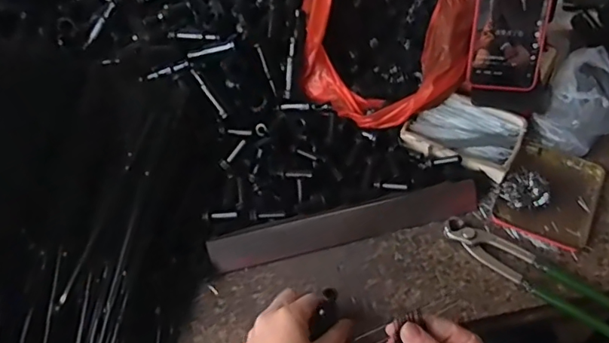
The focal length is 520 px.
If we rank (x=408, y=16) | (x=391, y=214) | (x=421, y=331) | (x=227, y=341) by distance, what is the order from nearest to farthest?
(x=421, y=331)
(x=227, y=341)
(x=391, y=214)
(x=408, y=16)

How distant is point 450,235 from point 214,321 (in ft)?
0.828

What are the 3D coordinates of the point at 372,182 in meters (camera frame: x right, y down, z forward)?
(0.077, 0.013, 0.567)

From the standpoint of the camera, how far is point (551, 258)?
0.502m

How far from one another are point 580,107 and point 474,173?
14.4 centimetres

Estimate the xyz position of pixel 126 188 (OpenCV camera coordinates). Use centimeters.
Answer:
(-17.4, 1.8, 53.8)

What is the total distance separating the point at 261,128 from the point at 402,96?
0.546 feet

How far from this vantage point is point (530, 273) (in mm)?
492

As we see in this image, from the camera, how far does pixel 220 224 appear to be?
55.3cm

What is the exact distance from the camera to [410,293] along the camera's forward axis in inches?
19.77

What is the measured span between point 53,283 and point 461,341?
364mm

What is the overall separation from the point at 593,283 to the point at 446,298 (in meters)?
0.150

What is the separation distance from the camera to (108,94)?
582 millimetres

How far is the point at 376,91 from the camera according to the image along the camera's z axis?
1.935 ft

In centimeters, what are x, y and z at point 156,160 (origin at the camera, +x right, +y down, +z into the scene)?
(-15.0, -1.0, 55.6)

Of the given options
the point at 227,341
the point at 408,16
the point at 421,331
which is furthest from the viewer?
the point at 408,16

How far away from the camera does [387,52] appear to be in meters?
0.628

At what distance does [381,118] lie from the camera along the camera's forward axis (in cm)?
58.1

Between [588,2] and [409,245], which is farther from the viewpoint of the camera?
[588,2]

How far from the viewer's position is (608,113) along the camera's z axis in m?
0.537

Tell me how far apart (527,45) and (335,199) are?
0.881 feet

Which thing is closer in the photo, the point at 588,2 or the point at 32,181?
the point at 32,181

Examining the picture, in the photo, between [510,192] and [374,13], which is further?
[374,13]
